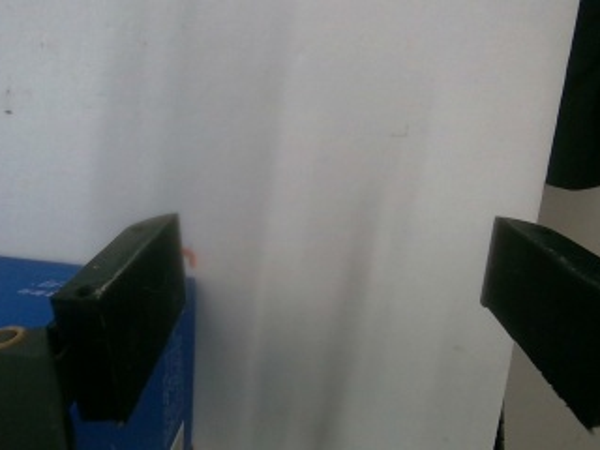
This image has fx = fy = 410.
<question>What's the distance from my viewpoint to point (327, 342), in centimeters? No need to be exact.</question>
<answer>18 cm.</answer>
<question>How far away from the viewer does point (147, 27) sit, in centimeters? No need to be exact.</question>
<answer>16 cm.</answer>
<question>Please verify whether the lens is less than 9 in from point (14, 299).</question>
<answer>Yes.</answer>
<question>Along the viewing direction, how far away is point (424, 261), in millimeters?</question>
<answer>172 mm.</answer>
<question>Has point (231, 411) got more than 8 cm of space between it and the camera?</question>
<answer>Yes.</answer>
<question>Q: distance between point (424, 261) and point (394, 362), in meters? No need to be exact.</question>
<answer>0.05 m.</answer>
